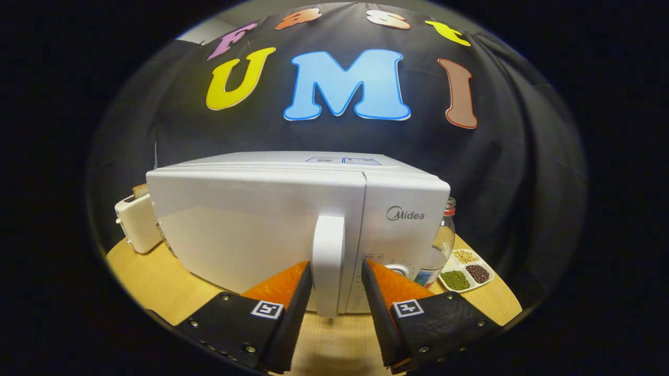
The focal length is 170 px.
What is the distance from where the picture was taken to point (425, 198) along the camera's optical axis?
111mm

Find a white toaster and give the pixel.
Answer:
(137,221)

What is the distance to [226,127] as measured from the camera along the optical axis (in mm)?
449

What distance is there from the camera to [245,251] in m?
0.14

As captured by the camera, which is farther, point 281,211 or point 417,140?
point 417,140

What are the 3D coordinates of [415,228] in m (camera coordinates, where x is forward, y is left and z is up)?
(0.120, -0.058, -0.030)

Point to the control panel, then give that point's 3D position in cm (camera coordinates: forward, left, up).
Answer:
(402, 230), at (12.1, -4.8, -3.1)

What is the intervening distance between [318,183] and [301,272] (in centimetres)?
7.5

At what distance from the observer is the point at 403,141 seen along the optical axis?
1.384 feet

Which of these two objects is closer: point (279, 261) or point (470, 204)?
point (279, 261)

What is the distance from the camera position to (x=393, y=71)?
0.35 metres

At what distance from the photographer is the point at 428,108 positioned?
0.38 meters

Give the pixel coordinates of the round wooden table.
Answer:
[157,282]

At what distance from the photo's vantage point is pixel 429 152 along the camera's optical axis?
0.42 m

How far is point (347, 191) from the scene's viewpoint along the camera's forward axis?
11.2 centimetres

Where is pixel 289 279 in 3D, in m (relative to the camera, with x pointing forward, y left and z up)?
(0.100, 0.034, -0.067)

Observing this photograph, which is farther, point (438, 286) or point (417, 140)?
point (417, 140)

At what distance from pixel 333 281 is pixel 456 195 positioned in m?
0.52

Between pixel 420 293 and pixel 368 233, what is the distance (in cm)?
6.4

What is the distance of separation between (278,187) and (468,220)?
0.63 m

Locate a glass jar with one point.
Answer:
[441, 245]

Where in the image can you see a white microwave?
[251,219]
